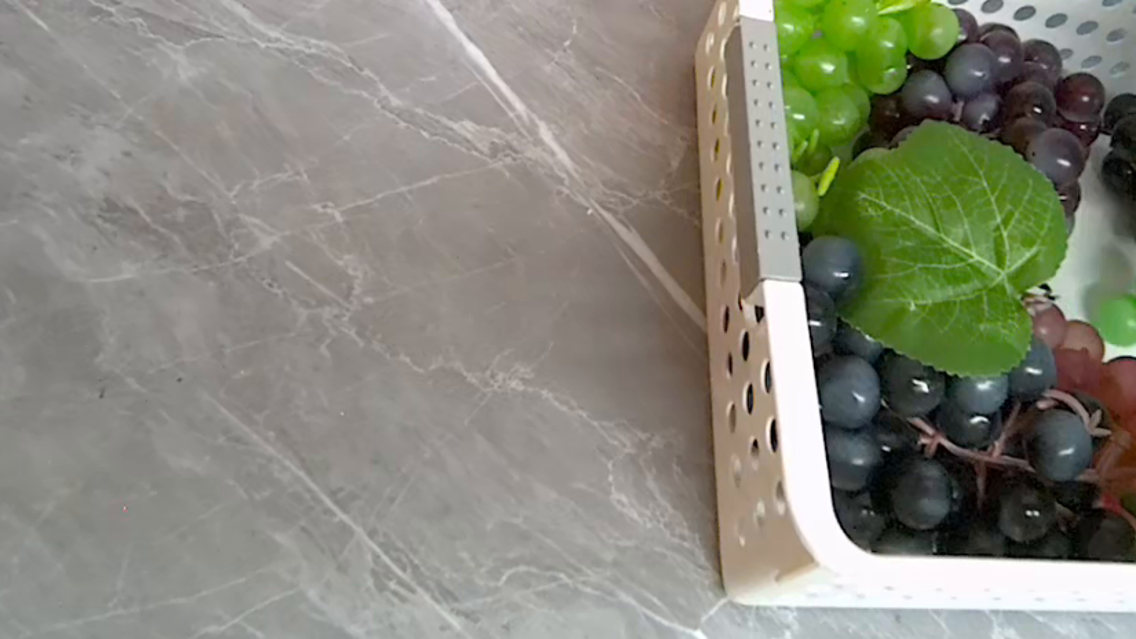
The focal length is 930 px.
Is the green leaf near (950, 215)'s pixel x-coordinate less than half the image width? no
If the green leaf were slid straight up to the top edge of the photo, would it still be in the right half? yes
